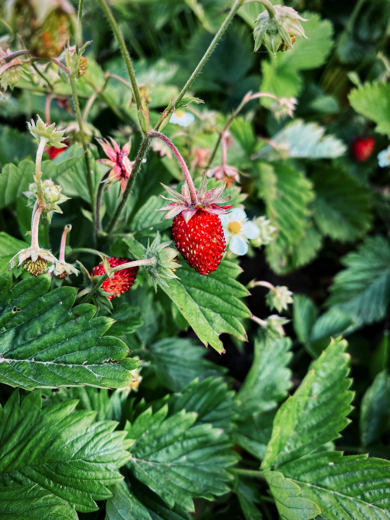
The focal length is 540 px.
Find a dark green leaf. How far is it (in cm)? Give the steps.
Position in the image: (180, 457)
Endpoints: (127, 426), (227, 487)
Span in pixels = √((227 − 127)² + (487 − 426)²) = 117 px
Real span ≈ 3.1 cm
Distance = focal length × real span ÷ span in pixels = 540 × 3.1 ÷ 117 = 14.3 cm
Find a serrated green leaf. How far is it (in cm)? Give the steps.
Position in the image: (312, 410)
Endpoints: (277, 467), (346, 342)
Span in pixels = √((346 − 277)² + (467 − 342)²) = 143 px
Real span ≈ 3.9 cm
Distance = focal length × real span ÷ span in pixels = 540 × 3.9 ÷ 143 = 14.7 cm
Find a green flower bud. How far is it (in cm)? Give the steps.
Position in the image: (161, 262)
Endpoints: (156, 290), (157, 231)
Span in pixels = √((157 − 156)² + (290 − 231)²) = 59 px
Real span ≈ 1.3 cm
Distance = focal length × real span ÷ span in pixels = 540 × 1.3 ÷ 59 = 11.9 cm
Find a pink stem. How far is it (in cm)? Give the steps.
Position in the image: (180, 164)
Endpoints: (154, 130), (197, 203)
Span in pixels = √((197 − 154)² + (203 − 130)²) = 85 px
Real span ≈ 1.8 cm
Distance = focal length × real span ÷ span in pixels = 540 × 1.8 ÷ 85 = 11.4 cm
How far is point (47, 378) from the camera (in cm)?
11.8
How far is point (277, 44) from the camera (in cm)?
11.2
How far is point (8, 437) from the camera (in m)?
0.129
